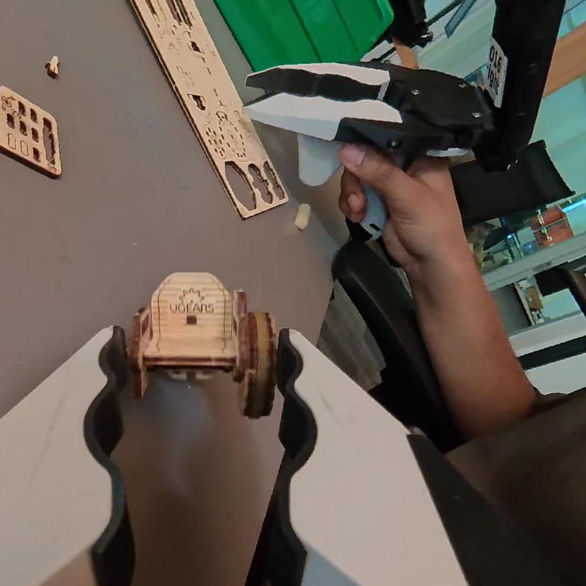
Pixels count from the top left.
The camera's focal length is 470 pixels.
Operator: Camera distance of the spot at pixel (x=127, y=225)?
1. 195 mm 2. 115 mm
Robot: 1
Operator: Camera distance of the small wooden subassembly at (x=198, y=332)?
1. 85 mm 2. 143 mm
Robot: 2
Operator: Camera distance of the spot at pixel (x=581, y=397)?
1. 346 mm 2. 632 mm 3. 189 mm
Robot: 1
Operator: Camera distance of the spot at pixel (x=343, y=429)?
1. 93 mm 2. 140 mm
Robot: 1
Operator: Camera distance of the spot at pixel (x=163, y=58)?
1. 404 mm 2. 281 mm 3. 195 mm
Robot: 2
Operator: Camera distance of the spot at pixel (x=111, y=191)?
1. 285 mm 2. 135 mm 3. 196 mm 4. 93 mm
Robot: 3
